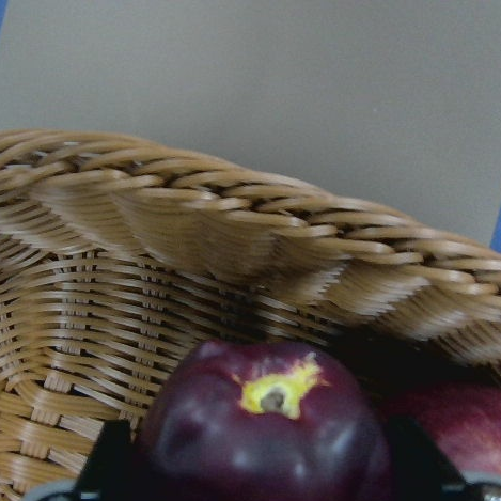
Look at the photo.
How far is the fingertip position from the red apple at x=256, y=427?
3.6 centimeters
